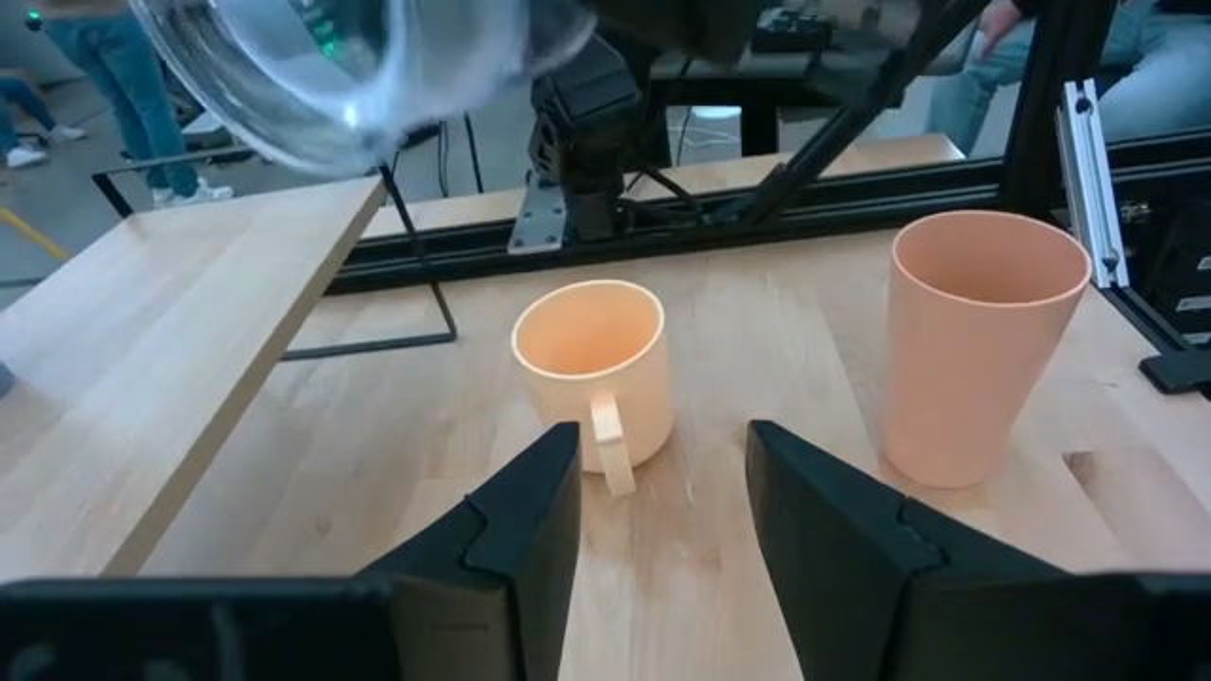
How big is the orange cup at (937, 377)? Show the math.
Real size ≈ 14.2 cm
Edge pixels: (897, 467), (1012, 214)
Size in pixels = √((1012 - 897)² + (467 - 214)²) = 278 px
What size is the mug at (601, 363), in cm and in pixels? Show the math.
Real size ≈ 11.2 cm
Edge pixels: (570, 286), (641, 461)
Size in pixels = √((641 - 570)² + (461 - 286)²) = 189 px
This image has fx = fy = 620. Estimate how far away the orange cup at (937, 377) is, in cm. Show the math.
Depth = focal length · real size / size in pixels = 620 · 14.2 / 278 = 31.7 cm
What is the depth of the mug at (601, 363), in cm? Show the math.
Depth = focal length · real size / size in pixels = 620 · 11.2 / 189 = 36.7 cm
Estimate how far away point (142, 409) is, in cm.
25.3
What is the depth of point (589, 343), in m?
0.382
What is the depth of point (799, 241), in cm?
53.3
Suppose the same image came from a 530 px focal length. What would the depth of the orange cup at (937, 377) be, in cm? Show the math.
Depth = focal length · real size / size in pixels = 530 · 14.2 / 278 = 27.1 cm
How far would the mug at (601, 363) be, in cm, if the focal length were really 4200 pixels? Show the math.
Depth = focal length · real size / size in pixels = 4200 · 11.2 / 189 = 248.9 cm
